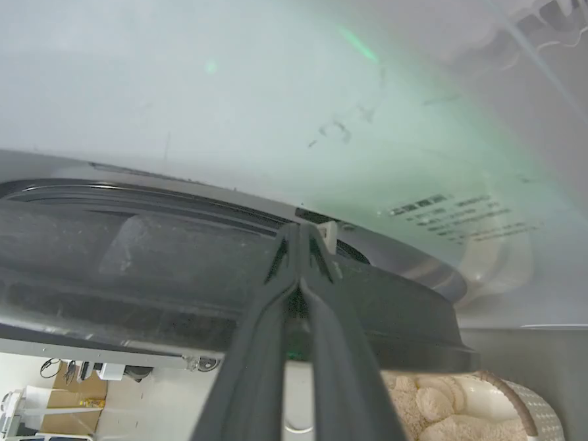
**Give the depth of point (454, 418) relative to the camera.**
46.6 centimeters

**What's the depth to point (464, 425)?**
44.9 centimeters

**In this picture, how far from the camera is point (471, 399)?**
49.6 centimeters

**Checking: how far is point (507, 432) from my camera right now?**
40.7 centimeters

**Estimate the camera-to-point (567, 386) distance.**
42.6 centimeters

